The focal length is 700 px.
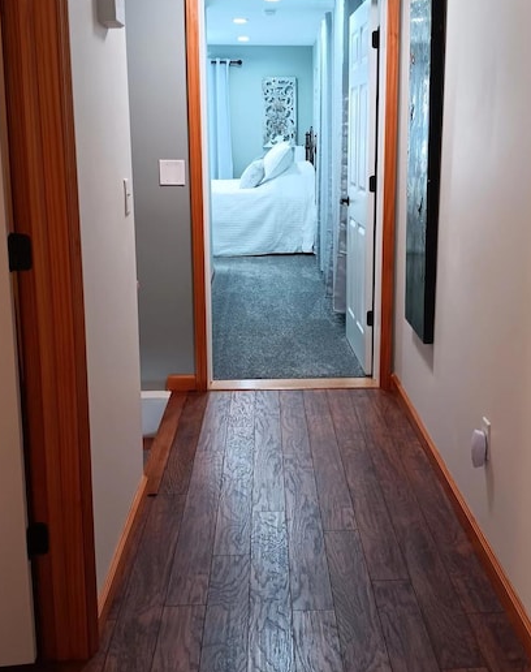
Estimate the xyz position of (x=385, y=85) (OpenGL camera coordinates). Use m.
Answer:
(0.60, 1.24, -3.36)

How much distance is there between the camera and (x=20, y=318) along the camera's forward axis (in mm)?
1714

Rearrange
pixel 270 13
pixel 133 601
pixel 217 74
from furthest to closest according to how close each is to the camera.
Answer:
pixel 217 74
pixel 270 13
pixel 133 601

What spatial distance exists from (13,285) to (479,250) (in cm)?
139

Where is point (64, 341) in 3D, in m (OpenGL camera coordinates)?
(-0.48, -0.01, -1.72)

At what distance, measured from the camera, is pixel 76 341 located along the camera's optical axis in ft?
5.72

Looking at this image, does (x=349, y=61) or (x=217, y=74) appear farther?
(x=217, y=74)

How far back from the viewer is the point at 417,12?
2826mm

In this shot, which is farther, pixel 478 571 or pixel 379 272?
pixel 379 272

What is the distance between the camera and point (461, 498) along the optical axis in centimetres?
251

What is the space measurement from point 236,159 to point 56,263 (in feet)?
27.7

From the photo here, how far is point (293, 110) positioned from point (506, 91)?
313 inches

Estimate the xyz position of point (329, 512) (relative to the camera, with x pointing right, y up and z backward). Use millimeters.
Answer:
(234, -626, -2580)

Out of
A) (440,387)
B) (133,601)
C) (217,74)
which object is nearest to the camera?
(133,601)

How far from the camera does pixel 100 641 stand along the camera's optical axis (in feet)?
6.53

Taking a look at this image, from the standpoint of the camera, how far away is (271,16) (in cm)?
663

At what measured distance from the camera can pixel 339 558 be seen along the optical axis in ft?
7.60

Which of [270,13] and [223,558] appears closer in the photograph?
[223,558]

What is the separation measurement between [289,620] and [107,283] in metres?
1.09

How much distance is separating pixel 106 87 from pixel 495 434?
1.56m

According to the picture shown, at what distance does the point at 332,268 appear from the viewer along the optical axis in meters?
5.41

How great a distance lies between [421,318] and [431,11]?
1219mm

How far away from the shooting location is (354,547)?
237 centimetres
